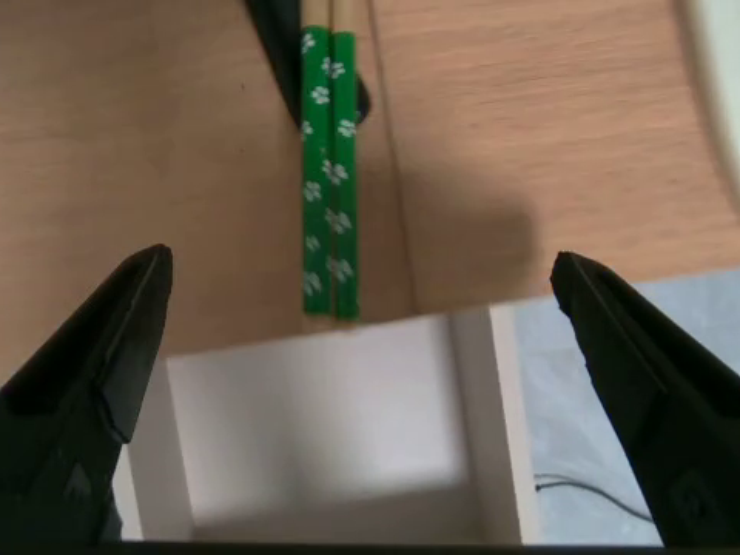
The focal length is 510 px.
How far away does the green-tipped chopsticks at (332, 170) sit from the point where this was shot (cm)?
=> 15.3
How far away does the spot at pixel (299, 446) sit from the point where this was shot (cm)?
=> 56.9
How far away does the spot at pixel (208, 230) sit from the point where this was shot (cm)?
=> 15.4
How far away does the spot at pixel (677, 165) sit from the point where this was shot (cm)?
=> 16.8
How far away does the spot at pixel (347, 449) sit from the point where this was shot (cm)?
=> 57.4
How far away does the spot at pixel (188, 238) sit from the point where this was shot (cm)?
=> 15.3
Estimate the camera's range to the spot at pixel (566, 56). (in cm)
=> 16.2
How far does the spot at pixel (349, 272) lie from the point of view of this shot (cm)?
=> 15.5
